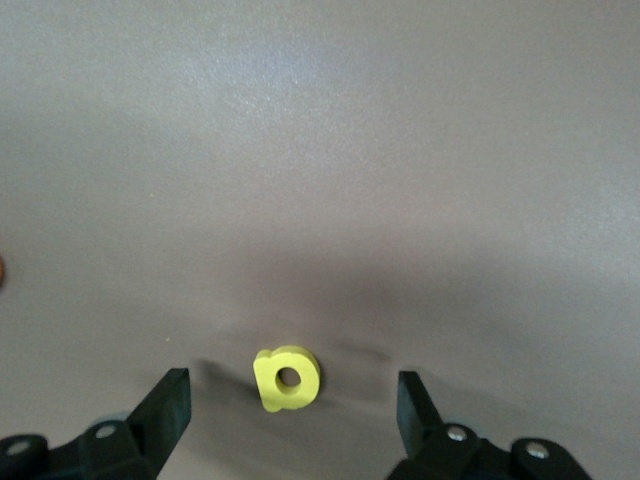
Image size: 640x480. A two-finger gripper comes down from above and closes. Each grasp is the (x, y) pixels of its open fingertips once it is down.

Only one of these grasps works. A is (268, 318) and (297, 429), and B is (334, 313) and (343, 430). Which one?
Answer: A

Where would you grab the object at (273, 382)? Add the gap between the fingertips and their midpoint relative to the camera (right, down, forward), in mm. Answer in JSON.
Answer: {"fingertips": [[234, 383], [347, 365]], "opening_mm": 48, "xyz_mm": [-13, 55, 159]}

